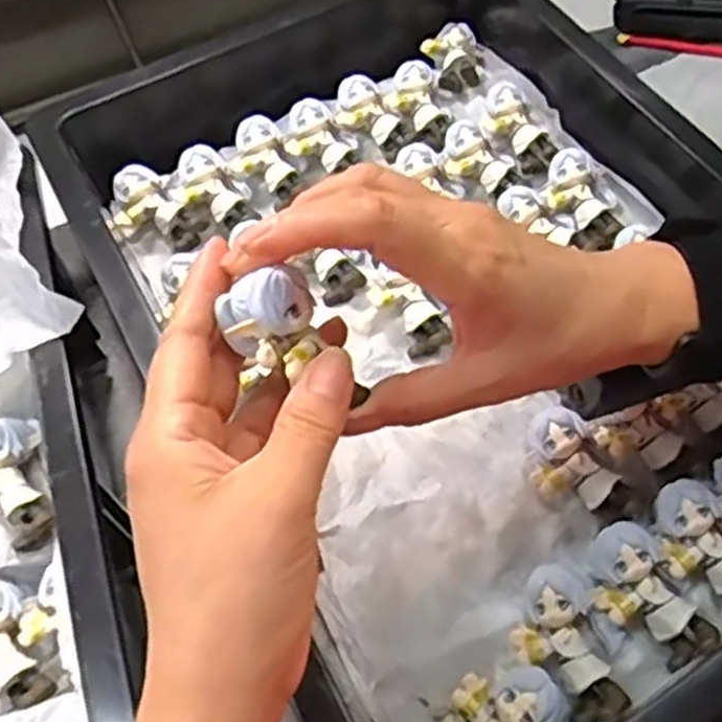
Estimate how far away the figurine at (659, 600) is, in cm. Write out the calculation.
Edges: (603, 529), (695, 658)
Real size ≈ 6.9 cm
Size in the image = √((695 − 603)² + (658 − 529)²) = 158 px
Focal length ≈ 820 px
Depth = focal length × real size ÷ size in the image = 820 × 6.9 ÷ 158 = 35.8 cm
